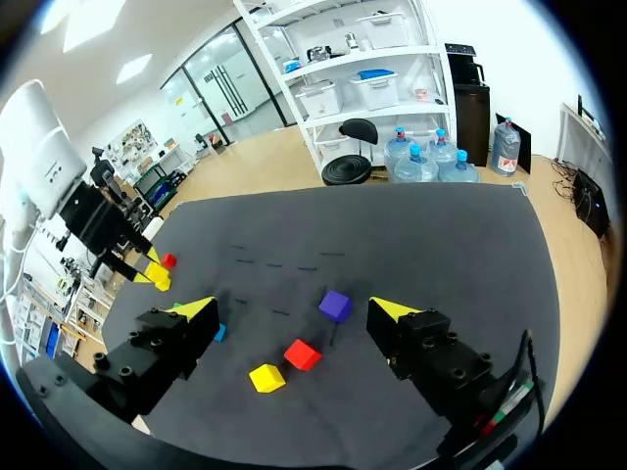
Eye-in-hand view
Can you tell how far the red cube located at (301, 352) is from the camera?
approximately 219 mm

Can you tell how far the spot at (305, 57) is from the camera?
approximately 1129 mm

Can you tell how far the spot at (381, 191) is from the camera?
approximately 395 mm

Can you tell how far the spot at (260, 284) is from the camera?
approximately 357 mm

